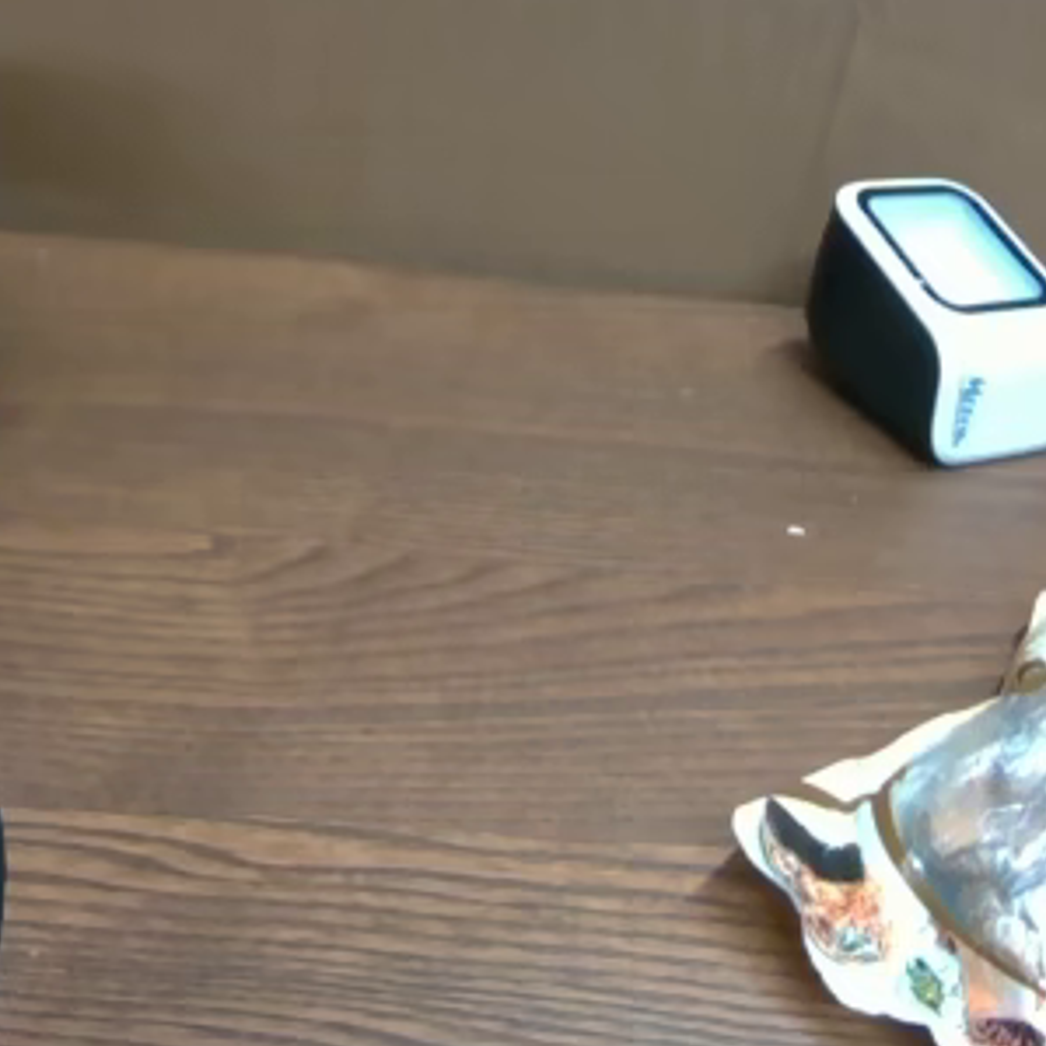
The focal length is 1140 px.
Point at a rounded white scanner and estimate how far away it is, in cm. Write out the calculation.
Location: (946, 320)
Edge pixels: (855, 401), (1024, 249)
Span in the image = √((1024 − 855)² + (401 − 249)²) = 227 px
Physical span ≈ 10.2 cm
Depth = focal length × physical span ÷ span in the image = 1140 × 10.2 ÷ 227 = 51.2 cm
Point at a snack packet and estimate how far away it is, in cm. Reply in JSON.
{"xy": [946, 844], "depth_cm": 28.4}
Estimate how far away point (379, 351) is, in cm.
53.3
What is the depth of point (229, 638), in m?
0.354
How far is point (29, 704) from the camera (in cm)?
32.2
